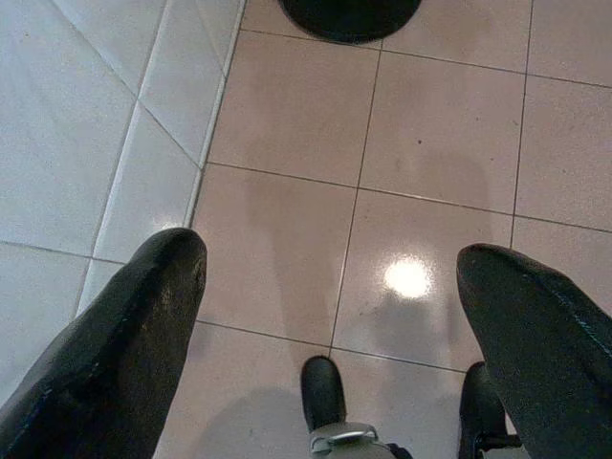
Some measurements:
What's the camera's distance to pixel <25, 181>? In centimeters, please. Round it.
31
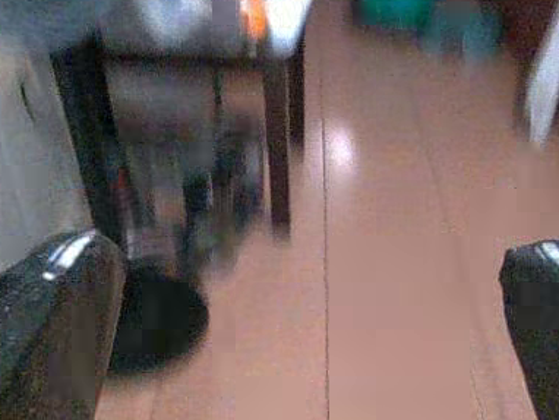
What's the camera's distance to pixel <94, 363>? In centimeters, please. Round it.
9
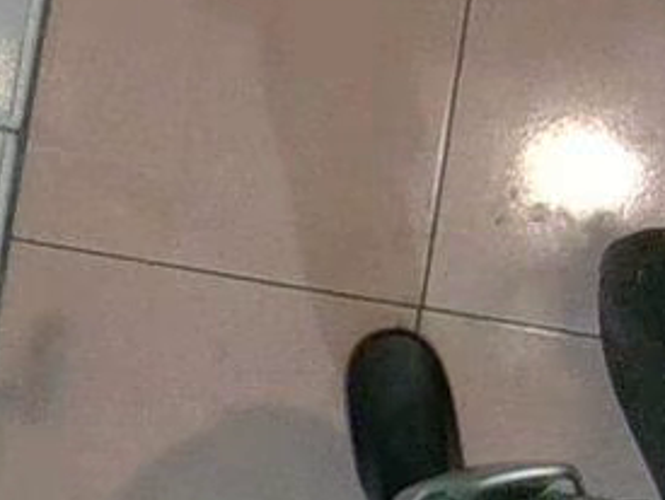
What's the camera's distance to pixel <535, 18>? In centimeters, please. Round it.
64
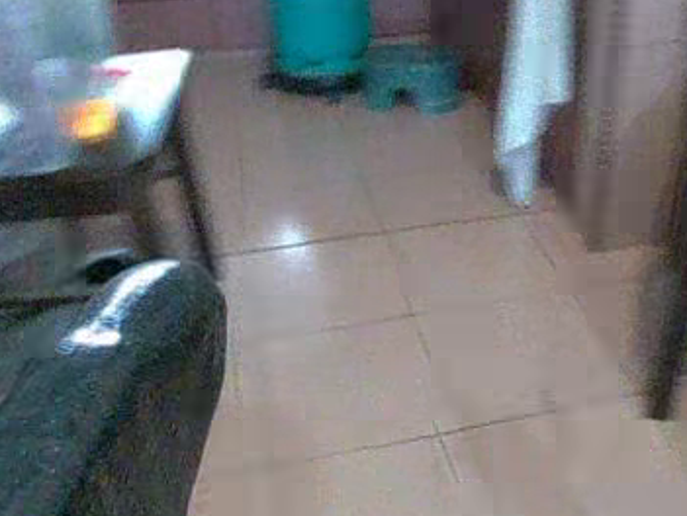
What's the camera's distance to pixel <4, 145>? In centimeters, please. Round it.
92
